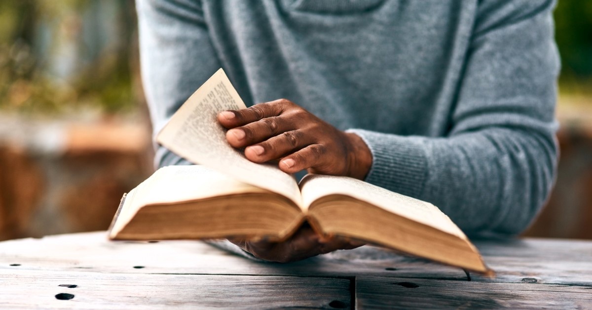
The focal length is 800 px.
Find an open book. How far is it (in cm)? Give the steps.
Position in the image: (272, 197)
Opposite edges: (156, 173), (482, 259)
Size in the image = √((482 − 156)² + (259 − 173)²) = 337 px
True size ≈ 30.3 cm
Distance = focal length × true size ÷ size in the image = 800 × 30.3 ÷ 337 = 71.9 cm
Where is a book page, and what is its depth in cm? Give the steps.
Position in the image: (377, 199)
Opposite edges: (302, 179), (465, 237)
Size in the image = √((465 − 302)² + (237 − 179)²) = 173 px
True size ≈ 16.5 cm
Distance = focal length × true size ÷ size in the image = 800 × 16.5 ÷ 173 = 76.3 cm
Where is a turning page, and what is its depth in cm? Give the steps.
Position in the image: (212, 139)
Opposite edges: (183, 105), (301, 204)
Size in the image = √((301 − 183)² + (204 − 105)²) = 154 px
True size ≈ 14.4 cm
Distance = focal length × true size ÷ size in the image = 800 × 14.4 ÷ 154 = 74.8 cm
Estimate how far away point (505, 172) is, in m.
1.075
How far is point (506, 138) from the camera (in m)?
1.102
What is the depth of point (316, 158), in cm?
82.7
